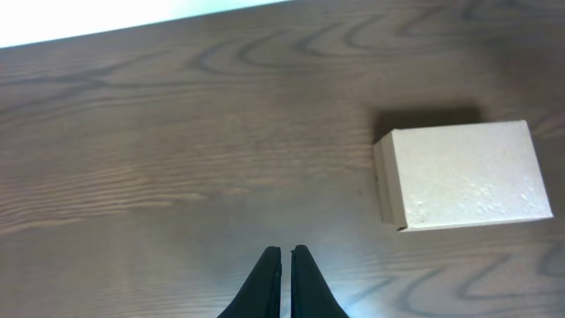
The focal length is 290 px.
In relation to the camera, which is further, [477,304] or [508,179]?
[477,304]

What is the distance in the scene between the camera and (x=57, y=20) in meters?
0.509

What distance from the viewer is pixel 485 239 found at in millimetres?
472

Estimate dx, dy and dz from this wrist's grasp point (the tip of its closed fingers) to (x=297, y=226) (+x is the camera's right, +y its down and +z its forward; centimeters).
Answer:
(2.3, 7.8, 38.5)

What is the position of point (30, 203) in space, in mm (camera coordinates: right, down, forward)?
(-441, 77, 493)

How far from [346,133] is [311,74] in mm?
128

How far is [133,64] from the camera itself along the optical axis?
0.538 m

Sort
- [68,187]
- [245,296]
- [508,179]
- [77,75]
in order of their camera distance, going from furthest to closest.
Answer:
[77,75]
[68,187]
[508,179]
[245,296]

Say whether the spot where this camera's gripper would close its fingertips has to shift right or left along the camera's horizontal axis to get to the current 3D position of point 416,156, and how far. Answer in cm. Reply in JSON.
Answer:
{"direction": "right", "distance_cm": 18.3}

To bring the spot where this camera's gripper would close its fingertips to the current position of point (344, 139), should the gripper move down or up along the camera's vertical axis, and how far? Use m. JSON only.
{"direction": "up", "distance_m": 0.069}

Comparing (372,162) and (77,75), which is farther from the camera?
(77,75)

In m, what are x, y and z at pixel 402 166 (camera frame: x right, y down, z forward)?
(0.161, 0.010, 0.391)

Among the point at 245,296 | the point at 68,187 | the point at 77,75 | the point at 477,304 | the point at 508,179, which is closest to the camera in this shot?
the point at 245,296

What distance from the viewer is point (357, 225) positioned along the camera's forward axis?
47.9 cm

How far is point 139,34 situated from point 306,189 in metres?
0.434

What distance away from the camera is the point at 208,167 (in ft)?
1.641

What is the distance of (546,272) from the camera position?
0.462 meters

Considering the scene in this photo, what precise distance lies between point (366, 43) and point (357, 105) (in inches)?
4.94

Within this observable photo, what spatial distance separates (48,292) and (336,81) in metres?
0.606

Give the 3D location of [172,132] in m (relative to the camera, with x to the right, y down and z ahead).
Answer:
(-0.200, -0.047, 0.512)

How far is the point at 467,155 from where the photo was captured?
0.397 metres

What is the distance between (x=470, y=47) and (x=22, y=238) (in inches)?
34.23

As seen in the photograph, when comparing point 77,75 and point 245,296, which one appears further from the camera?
point 77,75

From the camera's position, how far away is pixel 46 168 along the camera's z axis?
50.4 cm

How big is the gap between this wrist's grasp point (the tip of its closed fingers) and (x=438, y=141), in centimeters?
37.9

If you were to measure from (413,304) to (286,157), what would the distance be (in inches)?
12.36

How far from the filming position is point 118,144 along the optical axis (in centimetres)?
51.0
